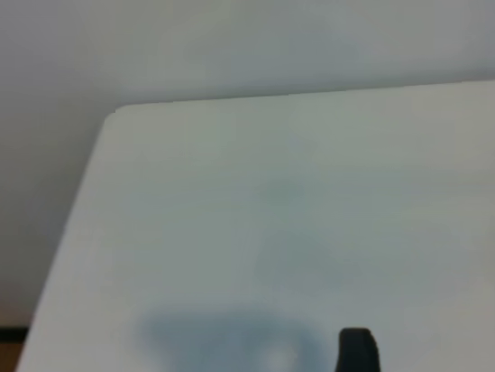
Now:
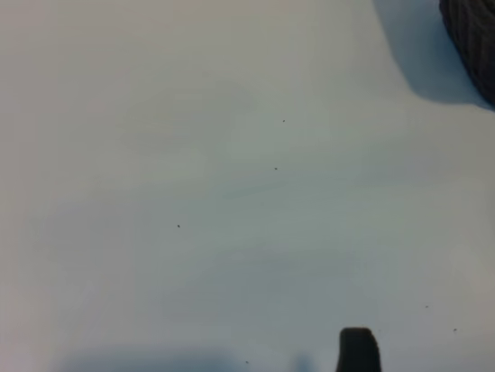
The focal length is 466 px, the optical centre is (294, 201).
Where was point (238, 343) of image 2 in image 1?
out of view
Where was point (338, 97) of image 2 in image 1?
[488, 312]
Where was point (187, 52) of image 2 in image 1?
[359, 230]
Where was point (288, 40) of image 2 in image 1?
[450, 239]
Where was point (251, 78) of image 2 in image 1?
[411, 270]
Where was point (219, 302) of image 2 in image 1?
out of view
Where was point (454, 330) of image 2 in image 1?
out of view
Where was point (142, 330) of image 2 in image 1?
out of view
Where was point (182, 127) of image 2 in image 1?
[345, 305]
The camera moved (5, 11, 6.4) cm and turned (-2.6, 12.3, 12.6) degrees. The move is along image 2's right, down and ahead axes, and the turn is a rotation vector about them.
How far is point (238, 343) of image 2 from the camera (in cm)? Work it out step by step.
In image 1: out of view, so can't triangulate
Depth by eye ≈ 23.4 cm
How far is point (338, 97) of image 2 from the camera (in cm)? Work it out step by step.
In image 1: (488, 312)
Lens distortion: small
Corrected for the turn = (488, 312) rotated by (2.6, -12.3, -12.6) degrees = (394, 252)
Parallax in y = 252 - 97 = 155 px
Pixels from centre = 252 - 201 = 51 px
Depth = (focal length · move down - pixels from centre · move ahead) / parallax = (466 · 11 - 51 · 6.4) / 155 = (5126 - 326.4) / 155 = 4799.6 / 155 = 31.0 cm
